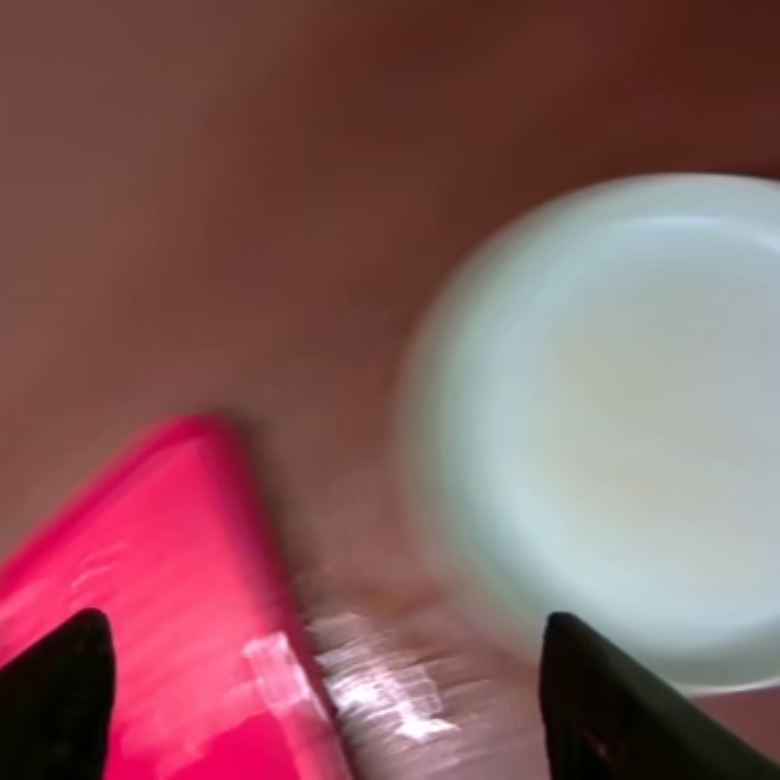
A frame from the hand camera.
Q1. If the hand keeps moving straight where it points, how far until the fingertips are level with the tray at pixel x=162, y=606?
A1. The forward offset of the tray at pixel x=162, y=606 from the gripper's fingertips along the approach axis is 26.4 cm.

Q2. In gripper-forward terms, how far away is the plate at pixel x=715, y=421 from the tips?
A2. Along where the gripper points, the separation between its tips and the plate at pixel x=715, y=421 is 16.3 cm.

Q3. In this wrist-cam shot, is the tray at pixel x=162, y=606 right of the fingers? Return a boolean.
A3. false

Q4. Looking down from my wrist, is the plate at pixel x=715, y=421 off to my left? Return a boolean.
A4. false

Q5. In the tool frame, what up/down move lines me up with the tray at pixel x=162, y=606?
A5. The TCP, moving up or down in the gripper's frame to center on the tray at pixel x=162, y=606, needs to go 23.1 cm down.

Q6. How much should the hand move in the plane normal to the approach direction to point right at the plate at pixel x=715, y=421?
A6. The alignment correction needed for the plate at pixel x=715, y=421 in the gripper frame is 14.5 cm to the right and 5.1 cm down.

